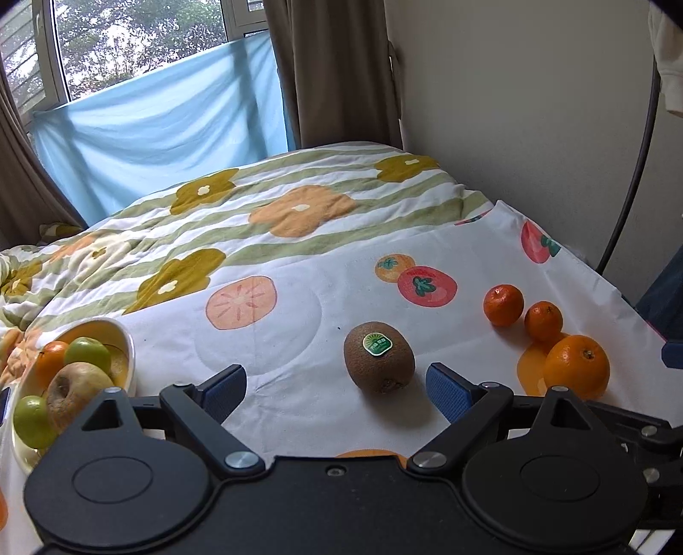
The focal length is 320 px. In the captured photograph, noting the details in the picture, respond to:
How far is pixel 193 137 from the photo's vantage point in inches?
50.85

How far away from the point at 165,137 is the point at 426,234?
1.44 metres

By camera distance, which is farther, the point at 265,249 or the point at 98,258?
the point at 98,258

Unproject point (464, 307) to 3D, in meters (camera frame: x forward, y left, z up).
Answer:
(0.288, -0.123, -0.011)

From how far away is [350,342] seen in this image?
237 mm

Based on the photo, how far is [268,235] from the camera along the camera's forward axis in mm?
768

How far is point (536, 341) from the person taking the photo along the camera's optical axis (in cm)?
24.3

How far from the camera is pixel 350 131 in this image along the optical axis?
1371 mm

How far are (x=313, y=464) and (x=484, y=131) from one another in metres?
1.10

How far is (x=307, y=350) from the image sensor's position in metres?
0.28

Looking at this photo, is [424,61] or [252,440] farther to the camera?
[424,61]

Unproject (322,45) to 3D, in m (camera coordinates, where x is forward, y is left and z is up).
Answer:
(1.042, 0.055, 1.061)

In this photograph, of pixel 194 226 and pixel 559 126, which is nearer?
pixel 559 126

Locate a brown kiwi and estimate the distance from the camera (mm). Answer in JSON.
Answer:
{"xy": [379, 357], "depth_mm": 217}

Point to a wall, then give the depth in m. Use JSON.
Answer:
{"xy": [534, 107], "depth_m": 0.625}

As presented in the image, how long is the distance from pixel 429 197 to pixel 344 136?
0.80 metres

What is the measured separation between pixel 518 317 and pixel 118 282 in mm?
926

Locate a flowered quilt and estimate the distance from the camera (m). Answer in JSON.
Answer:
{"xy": [273, 201], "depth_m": 0.917}

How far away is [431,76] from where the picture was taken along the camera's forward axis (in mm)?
968

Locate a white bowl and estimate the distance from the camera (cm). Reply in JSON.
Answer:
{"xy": [124, 337], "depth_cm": 26.5}

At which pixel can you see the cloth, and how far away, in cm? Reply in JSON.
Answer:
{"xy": [299, 308], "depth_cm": 31.5}

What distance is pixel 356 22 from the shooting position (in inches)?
39.65
